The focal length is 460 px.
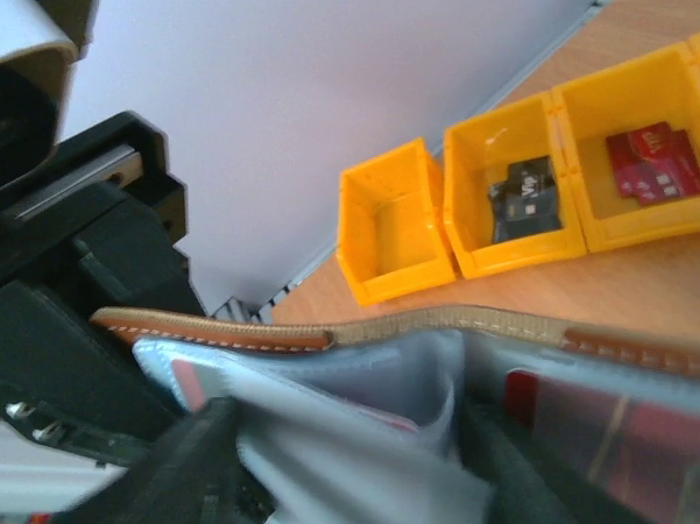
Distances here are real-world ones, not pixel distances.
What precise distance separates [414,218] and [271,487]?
522mm

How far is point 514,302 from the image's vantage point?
1.531ft

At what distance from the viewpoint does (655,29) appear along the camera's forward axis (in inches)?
21.51

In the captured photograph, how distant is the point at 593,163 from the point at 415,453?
50.6cm

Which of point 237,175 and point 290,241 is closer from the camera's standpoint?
point 237,175

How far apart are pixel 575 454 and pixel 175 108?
543 millimetres

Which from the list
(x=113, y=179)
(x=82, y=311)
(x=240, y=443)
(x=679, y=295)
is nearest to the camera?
(x=240, y=443)

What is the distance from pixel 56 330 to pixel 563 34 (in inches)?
30.28

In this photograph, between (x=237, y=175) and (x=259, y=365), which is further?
(x=237, y=175)

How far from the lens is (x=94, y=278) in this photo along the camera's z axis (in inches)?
4.15

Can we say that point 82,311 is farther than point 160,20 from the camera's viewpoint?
No

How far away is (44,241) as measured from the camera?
102mm

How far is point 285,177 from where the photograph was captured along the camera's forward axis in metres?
0.635

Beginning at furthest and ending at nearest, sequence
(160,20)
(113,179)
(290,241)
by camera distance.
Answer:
(290,241)
(160,20)
(113,179)

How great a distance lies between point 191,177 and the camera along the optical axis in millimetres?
578

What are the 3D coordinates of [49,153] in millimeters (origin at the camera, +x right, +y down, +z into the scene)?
(-68, -25, 102)

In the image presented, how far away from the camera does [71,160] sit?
12.0 centimetres

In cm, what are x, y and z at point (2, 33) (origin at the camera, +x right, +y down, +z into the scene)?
(-4.9, -3.3, 6.4)

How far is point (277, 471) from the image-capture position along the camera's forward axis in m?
0.096

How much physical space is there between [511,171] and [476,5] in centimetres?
24.6

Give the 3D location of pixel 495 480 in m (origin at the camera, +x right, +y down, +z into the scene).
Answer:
(0.020, 0.031, 0.064)

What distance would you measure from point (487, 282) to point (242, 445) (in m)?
0.445

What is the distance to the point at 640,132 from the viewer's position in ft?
1.577
